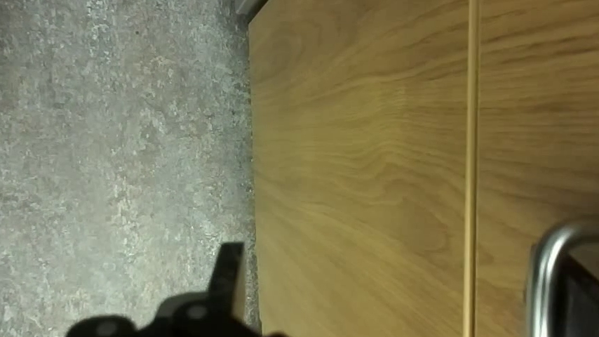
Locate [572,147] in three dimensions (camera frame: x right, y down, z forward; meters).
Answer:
(0.092, -0.007, 0.179)

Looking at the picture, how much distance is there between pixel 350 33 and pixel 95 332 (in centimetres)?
31.2

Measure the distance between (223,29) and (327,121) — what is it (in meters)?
0.49

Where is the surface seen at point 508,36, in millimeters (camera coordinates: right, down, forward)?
(82, -52, 209)

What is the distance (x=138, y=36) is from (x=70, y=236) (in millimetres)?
343

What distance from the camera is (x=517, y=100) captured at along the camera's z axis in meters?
0.20

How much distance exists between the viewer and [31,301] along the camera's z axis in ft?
2.68

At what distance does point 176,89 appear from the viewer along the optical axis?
2.787 ft

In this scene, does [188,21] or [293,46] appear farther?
[188,21]

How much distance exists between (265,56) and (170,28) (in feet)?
0.82

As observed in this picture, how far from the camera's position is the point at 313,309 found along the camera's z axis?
509 millimetres

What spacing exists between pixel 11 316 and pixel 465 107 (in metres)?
0.83

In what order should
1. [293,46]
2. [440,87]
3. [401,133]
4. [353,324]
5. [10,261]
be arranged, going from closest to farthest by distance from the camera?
[440,87]
[401,133]
[353,324]
[293,46]
[10,261]

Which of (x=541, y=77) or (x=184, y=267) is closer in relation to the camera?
(x=541, y=77)

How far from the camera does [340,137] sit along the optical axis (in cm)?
40.6

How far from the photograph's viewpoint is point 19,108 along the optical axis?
2.592 feet

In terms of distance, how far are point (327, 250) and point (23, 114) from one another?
1.933ft

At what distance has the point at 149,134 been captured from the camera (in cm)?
84.4

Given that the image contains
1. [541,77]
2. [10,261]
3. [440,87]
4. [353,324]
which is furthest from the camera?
[10,261]

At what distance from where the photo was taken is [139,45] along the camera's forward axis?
0.83 m

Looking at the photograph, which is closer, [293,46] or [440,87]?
[440,87]

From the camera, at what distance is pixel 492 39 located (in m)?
0.22

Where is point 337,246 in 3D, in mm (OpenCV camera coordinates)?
(32, 65, 427)
